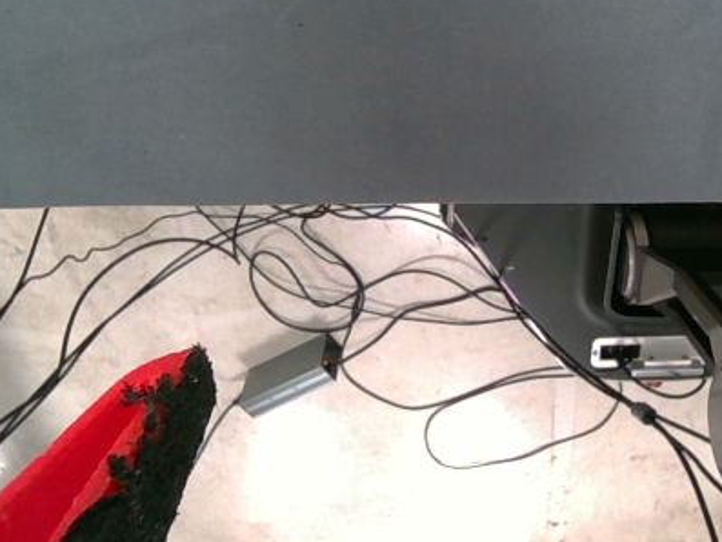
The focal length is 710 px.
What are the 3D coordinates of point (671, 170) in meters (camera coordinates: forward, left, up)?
(0.233, -0.108, 0.035)

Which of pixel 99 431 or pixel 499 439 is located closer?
pixel 99 431

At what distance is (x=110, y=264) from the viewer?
146.3 cm

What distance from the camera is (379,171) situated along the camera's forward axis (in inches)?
9.66

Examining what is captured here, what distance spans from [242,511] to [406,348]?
71.8 centimetres

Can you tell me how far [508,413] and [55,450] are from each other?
1.60 meters

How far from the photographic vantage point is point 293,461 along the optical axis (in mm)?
1774

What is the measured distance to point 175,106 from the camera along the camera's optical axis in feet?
0.78

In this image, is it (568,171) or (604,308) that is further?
(604,308)

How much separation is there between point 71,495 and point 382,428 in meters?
1.64

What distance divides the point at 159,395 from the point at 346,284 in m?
1.35

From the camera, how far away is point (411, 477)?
1.77 m

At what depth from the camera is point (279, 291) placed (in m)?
1.47

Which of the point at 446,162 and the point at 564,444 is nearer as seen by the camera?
the point at 446,162

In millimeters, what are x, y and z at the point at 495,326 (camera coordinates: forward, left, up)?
(1463, -281, -115)

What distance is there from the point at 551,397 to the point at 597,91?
143.3 cm

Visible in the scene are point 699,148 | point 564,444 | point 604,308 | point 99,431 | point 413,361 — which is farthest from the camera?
point 564,444

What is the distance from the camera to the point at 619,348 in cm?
101.8

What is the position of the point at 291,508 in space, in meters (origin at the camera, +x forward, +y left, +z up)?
(1.890, 0.169, -0.602)

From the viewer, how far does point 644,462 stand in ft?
5.46

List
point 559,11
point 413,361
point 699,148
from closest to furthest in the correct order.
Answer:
1. point 559,11
2. point 699,148
3. point 413,361

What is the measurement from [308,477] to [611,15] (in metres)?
1.72

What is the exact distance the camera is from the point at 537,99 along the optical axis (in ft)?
0.73
